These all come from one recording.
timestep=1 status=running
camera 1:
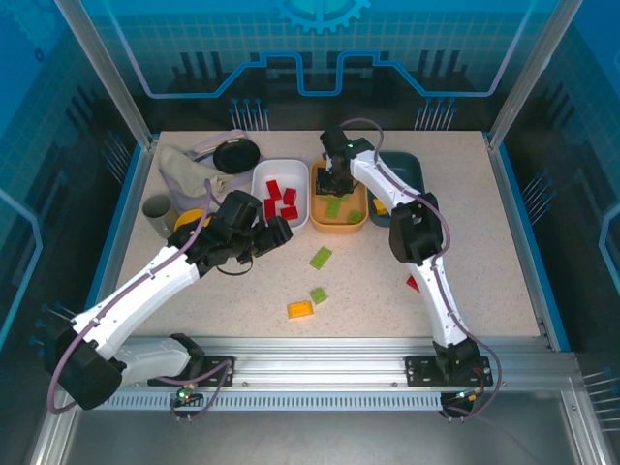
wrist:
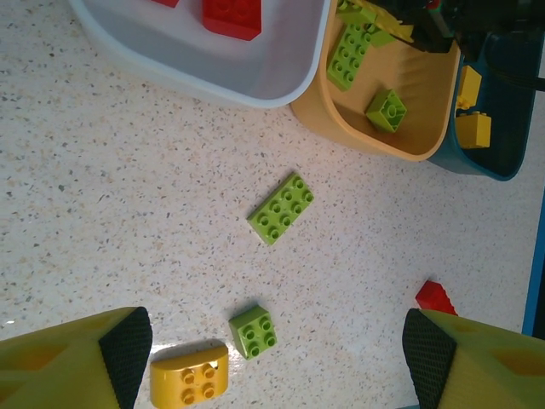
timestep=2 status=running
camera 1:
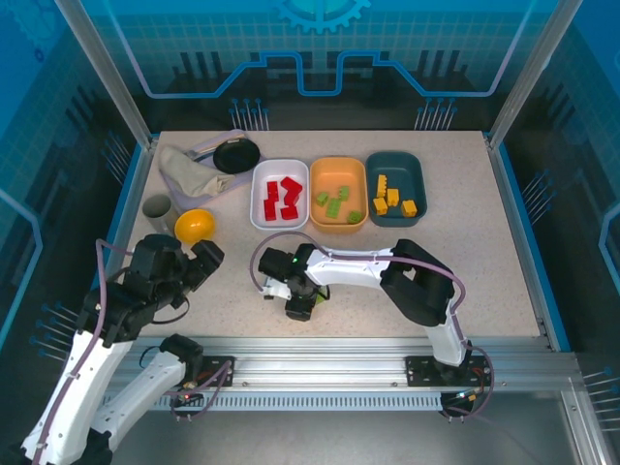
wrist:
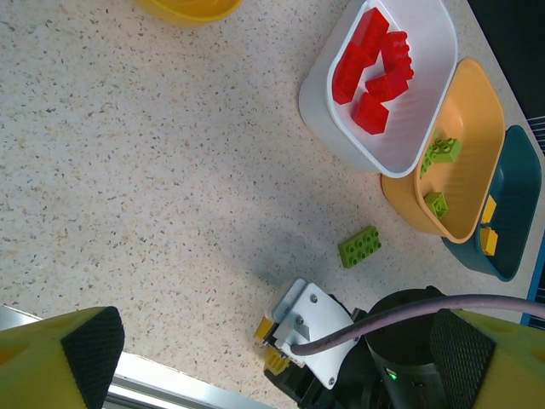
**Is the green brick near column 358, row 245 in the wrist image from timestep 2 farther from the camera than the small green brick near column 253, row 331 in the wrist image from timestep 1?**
yes

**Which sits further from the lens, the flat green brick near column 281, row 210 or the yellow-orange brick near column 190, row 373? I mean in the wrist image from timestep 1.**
the flat green brick

